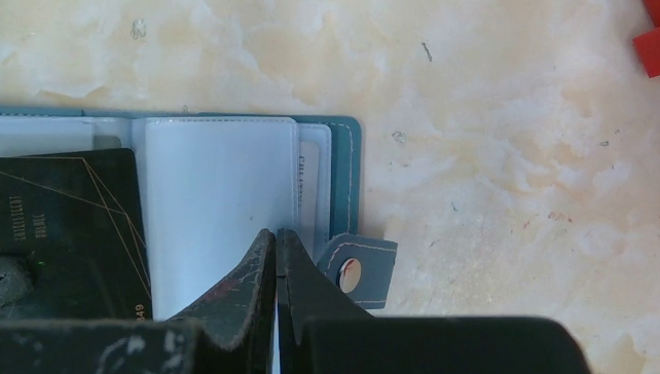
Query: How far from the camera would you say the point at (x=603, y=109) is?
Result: 6.2 inches.
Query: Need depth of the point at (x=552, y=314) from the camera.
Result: 6.3 inches.
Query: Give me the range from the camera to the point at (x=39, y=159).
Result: 5.5 inches.
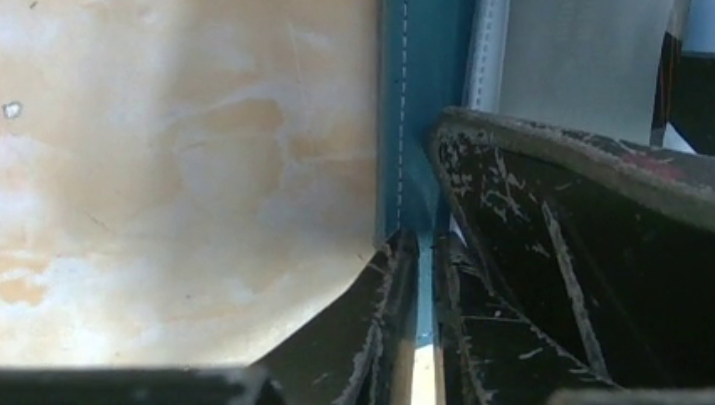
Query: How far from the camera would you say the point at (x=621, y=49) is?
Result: 6.0 inches.
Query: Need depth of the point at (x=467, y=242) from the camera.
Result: 5.3 inches.
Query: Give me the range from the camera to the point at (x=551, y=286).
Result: 4.4 inches.
